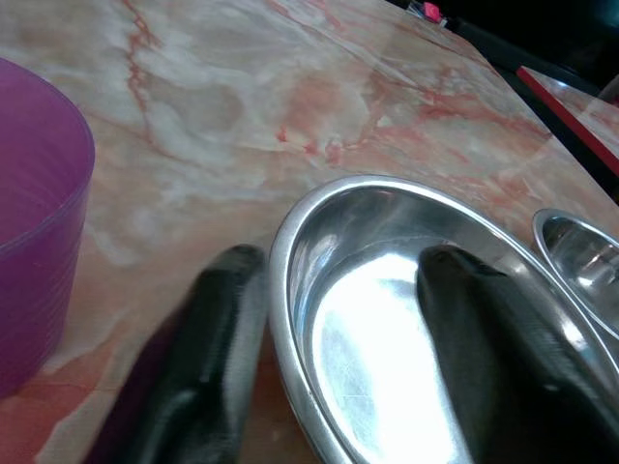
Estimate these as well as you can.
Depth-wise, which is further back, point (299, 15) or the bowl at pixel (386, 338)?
point (299, 15)
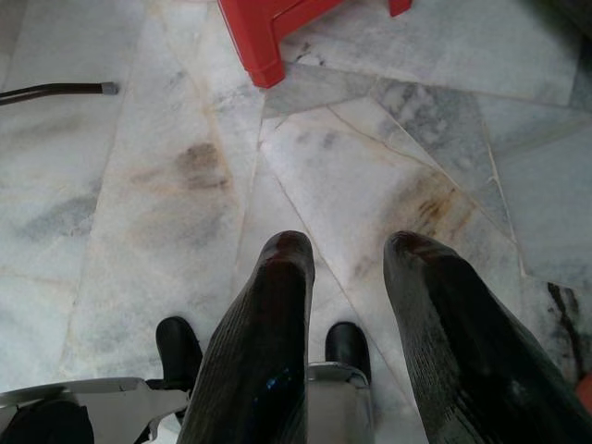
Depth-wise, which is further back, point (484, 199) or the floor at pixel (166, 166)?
floor at pixel (166, 166)
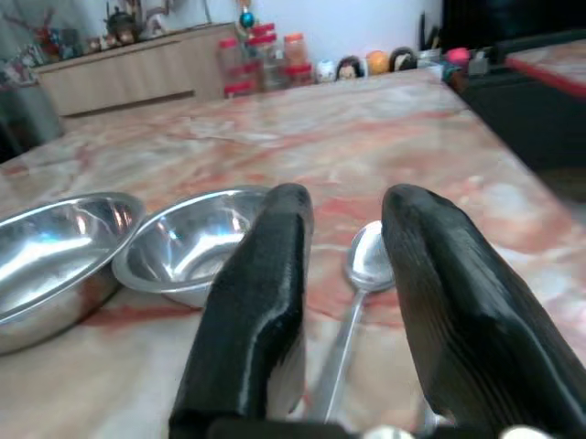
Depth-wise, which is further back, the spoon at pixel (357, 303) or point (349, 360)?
spoon at pixel (357, 303)
